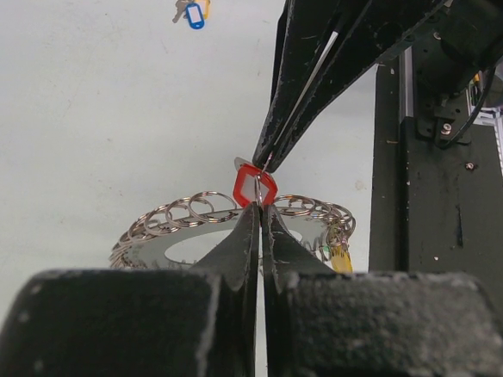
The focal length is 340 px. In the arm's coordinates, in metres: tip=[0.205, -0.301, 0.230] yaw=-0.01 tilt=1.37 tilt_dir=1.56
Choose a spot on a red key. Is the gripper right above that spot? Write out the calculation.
Red key: pixel (243, 191)
Where the gripper would land: (256, 291)
Error right in the image ≈ -0.008 m
Error up in the image ≈ 0.019 m
Image right, in the arm's axes = (cos(yaw), sin(yaw)) = (cos(-0.01), sin(-0.01)) = (1.000, -0.010)
Image up, in the arm's axes = (-sin(yaw), cos(yaw)) = (0.010, 1.000)
Move = error right × image right + error up × image up = -0.008 × (1.000, -0.010) + 0.019 × (0.010, 1.000) = (-0.008, 0.019) m
Goal = tip + move = (0.205, -0.301) + (-0.008, 0.019) = (0.197, -0.282) m
Distance to move = √((-0.008)² + 0.019²) = 0.021 m
Lined up (within 0.02 m)? 0.021 ≥ 0.02, so no
